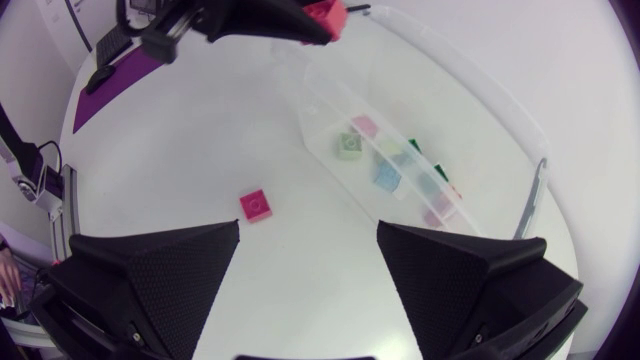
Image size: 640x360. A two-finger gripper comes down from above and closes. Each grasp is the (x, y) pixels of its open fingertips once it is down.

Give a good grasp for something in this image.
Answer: [[238, 217], [275, 200]]

